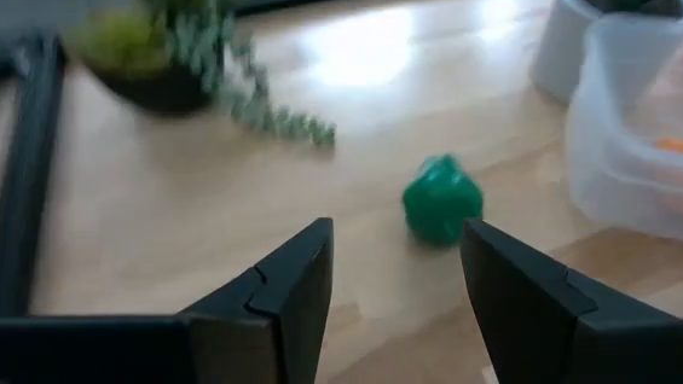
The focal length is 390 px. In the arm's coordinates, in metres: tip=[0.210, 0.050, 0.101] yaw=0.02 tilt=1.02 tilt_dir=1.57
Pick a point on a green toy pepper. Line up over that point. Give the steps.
Green toy pepper: pixel (443, 196)
Where the gripper would land: (383, 353)
Offset right in the image ≈ 0.032 m
Offset up in the image ≈ 0.070 m
Image right, in the arm's axes = (cos(yaw), sin(yaw)) = (cos(0.02), sin(0.02)) = (1.000, 0.020)
Image up, in the arm's axes = (-sin(yaw), cos(yaw)) = (-0.020, 1.000)
Move = offset right × image right + offset up × image up = 0.032 × (1.000, 0.020) + 0.070 × (-0.020, 1.000) = (0.031, 0.071) m
Goal = tip + move = (0.210, 0.050) + (0.031, 0.071) = (0.241, 0.121) m
Length of the move = √(0.031² + 0.071²) = 0.077 m
Already lined up (within 0.02 m)? 0.077 ≥ 0.02, so no
